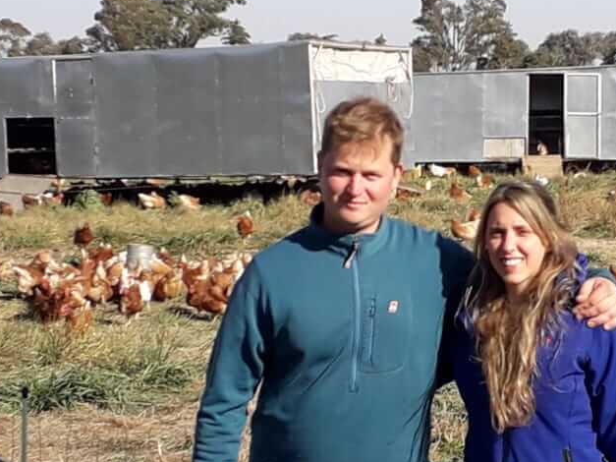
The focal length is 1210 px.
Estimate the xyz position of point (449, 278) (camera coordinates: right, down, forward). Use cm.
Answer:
(35, 12, 296)

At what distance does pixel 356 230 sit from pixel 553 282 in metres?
0.48

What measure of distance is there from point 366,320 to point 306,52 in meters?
17.0

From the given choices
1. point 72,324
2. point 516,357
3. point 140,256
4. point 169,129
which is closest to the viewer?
point 516,357

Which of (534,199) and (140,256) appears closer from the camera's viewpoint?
(534,199)

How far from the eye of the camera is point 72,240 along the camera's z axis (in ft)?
55.1

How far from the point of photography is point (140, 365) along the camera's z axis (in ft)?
29.0

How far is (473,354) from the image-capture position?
2883 millimetres

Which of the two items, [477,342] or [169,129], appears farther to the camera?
[169,129]

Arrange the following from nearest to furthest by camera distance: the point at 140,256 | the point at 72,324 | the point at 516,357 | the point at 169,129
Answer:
the point at 516,357 → the point at 72,324 → the point at 140,256 → the point at 169,129

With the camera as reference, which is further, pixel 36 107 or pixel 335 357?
pixel 36 107

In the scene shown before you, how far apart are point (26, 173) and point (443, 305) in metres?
20.3

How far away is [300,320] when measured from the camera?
2823mm

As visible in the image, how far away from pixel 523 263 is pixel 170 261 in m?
10.8

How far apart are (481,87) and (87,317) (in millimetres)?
17344

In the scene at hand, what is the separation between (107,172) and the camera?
21275 millimetres

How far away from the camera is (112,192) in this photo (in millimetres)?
22000

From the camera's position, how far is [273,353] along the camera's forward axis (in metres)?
2.90

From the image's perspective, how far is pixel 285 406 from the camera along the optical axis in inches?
114

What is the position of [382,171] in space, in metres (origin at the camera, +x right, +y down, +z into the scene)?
(0.18, -0.14, 2.86)

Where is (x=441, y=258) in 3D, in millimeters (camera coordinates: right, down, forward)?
(327, 67, 2968)

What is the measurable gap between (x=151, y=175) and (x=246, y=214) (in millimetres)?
3538

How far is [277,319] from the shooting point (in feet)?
9.33
